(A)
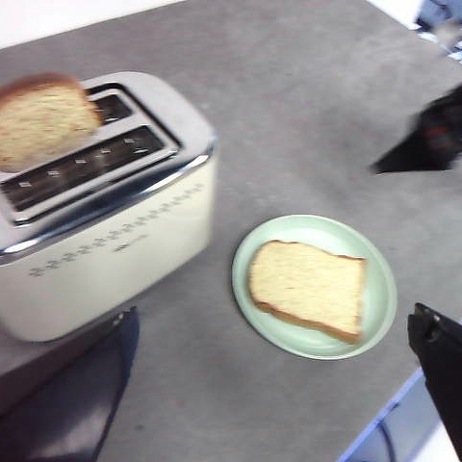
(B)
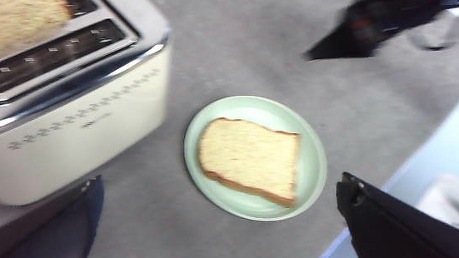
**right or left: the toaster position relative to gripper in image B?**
left

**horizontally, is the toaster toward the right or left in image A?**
left

